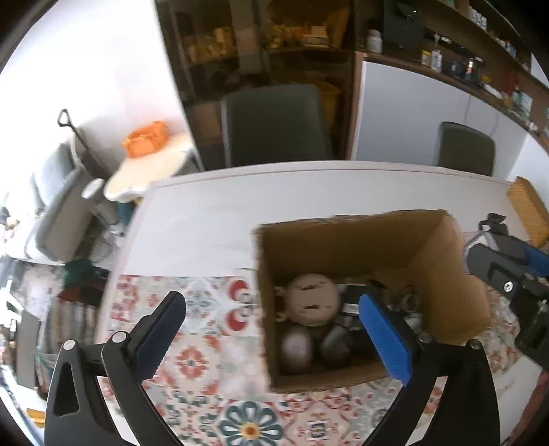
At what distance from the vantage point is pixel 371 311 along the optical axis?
95 mm

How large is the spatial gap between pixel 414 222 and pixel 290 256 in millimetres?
158

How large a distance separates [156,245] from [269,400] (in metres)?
0.36

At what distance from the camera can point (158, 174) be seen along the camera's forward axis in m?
0.99

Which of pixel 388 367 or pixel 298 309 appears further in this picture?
pixel 298 309

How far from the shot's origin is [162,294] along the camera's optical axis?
328 millimetres

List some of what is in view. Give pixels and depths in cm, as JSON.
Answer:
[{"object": "cardboard box", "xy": [343, 247], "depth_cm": 24.2}]

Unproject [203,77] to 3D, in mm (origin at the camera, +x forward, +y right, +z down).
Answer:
(766, -325, -742)

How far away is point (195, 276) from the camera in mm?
345

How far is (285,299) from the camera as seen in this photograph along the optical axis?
0.27m

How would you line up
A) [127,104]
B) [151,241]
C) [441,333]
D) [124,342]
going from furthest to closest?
[127,104] > [151,241] > [441,333] > [124,342]

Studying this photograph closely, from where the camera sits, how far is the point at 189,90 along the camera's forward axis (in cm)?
80.2

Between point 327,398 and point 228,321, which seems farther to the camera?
point 228,321

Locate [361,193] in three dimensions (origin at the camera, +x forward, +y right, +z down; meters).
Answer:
(0.427, 0.196, -0.088)

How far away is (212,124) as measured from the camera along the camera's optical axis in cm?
98.5

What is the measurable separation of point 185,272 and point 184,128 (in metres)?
1.29

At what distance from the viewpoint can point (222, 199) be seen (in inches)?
17.77

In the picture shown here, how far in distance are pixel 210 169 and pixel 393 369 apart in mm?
1289
